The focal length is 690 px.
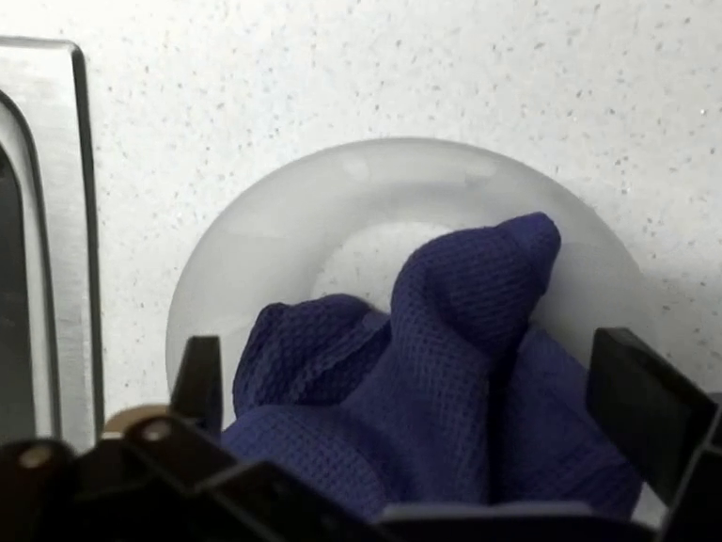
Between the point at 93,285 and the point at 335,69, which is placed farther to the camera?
the point at 93,285

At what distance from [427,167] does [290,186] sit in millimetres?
63

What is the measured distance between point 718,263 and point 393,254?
15.0 cm

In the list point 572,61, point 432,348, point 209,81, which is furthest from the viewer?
point 209,81

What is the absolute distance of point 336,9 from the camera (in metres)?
0.339

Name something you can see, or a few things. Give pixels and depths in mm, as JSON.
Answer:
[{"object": "bowl", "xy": [271, 233], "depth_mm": 339}, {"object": "sink", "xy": [63, 186], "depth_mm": 376}, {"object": "counter", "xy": [328, 44], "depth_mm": 343}]

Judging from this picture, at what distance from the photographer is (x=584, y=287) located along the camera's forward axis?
1.155 ft

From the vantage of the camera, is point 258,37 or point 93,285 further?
point 93,285

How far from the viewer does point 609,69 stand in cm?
33.0

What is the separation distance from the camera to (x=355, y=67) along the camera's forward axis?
1.128 feet

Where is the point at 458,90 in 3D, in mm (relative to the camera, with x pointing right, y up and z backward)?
(46, 87, -340)

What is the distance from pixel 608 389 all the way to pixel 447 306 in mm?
140

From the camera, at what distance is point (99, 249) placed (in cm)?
38.9

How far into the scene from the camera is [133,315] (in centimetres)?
39.1

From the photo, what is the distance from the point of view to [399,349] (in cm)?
29.6

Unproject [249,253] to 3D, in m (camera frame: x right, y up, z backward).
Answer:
(-0.056, 0.009, -0.338)

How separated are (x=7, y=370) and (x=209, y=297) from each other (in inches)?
13.93

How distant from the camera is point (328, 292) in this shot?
368 mm
